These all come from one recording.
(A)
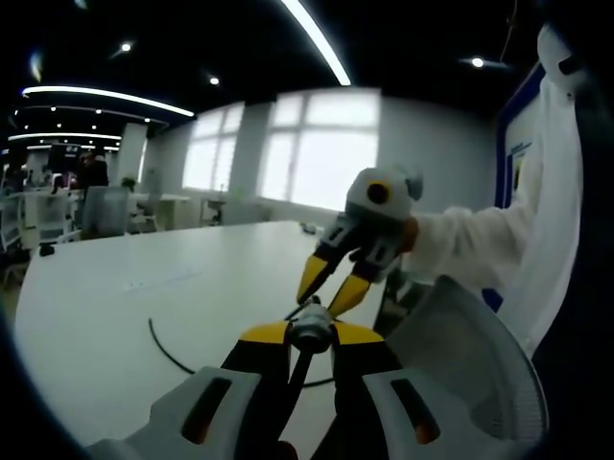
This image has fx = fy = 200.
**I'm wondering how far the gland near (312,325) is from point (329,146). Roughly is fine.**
Roughly 2.7 meters

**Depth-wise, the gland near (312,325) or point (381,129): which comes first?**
The gland near (312,325)

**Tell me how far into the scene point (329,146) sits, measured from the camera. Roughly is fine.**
Roughly 2.5 meters

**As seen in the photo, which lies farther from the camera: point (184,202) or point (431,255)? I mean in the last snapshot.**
Point (184,202)

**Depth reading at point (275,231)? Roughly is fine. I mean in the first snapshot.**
Roughly 1.6 meters

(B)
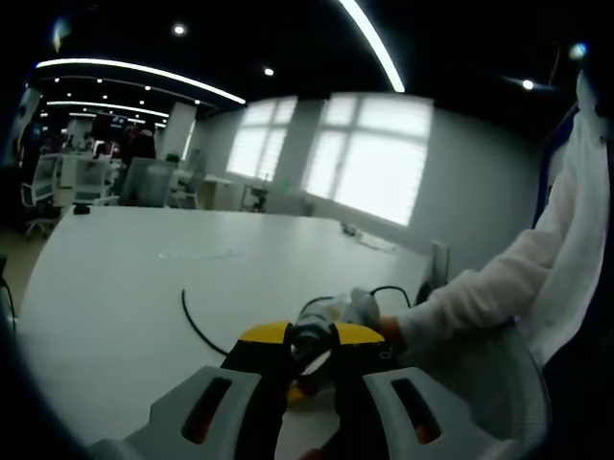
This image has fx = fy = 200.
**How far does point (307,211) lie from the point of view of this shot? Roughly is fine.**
Roughly 3.0 meters

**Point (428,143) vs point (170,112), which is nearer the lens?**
Point (428,143)

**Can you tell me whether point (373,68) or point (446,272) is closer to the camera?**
Point (446,272)

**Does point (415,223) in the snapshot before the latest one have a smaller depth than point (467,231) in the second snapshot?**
Yes

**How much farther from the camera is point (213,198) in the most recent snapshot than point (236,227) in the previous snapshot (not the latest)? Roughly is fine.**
1.5 meters

